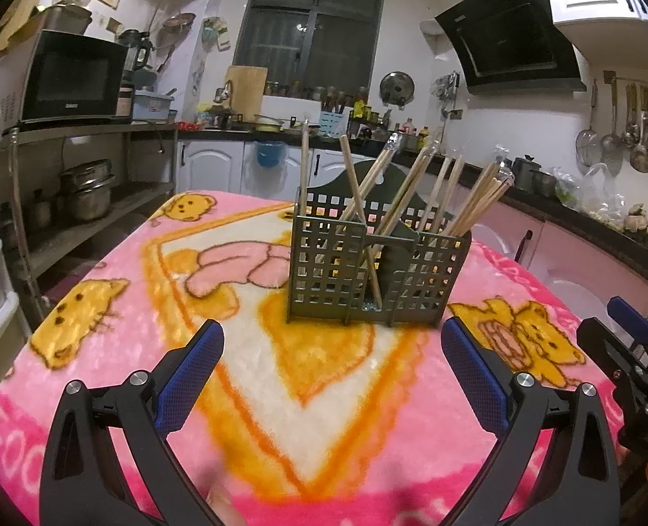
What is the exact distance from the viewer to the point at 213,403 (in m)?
0.162

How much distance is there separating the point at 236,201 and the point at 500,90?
152.8cm

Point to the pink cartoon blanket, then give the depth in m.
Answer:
(112,287), 0.246 m

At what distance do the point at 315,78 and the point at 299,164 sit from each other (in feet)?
3.172

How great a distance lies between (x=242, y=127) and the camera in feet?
5.598

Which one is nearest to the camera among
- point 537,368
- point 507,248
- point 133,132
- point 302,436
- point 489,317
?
point 302,436

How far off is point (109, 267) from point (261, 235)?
0.858ft

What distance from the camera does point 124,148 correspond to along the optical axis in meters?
1.203

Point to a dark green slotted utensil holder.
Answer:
(372, 270)

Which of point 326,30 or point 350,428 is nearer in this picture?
point 350,428

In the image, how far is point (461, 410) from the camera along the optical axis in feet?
0.583

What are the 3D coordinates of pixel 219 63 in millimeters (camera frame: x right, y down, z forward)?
(-822, -1538, 1538)

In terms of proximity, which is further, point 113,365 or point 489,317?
point 489,317

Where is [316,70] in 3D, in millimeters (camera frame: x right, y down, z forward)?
(-66, -1571, 1776)

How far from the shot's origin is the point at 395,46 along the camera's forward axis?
164.0 centimetres

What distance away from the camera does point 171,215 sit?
1.597 feet

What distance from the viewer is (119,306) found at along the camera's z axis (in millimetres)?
223

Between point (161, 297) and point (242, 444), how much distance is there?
188 mm

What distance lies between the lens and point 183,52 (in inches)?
48.30
